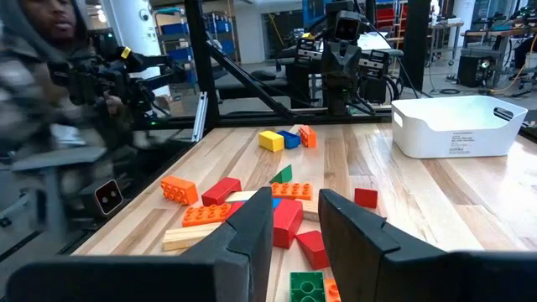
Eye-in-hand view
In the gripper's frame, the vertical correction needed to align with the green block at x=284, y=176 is 14.3 centimetres down.
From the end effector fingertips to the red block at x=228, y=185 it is 32.3 centimetres.
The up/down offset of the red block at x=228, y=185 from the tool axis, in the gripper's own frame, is 14.0 centimetres down.
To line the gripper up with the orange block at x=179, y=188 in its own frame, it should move 15.6 centimetres left and 14.6 centimetres down.
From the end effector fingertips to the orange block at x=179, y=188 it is 35.6 centimetres.
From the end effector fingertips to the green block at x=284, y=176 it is 35.1 centimetres.
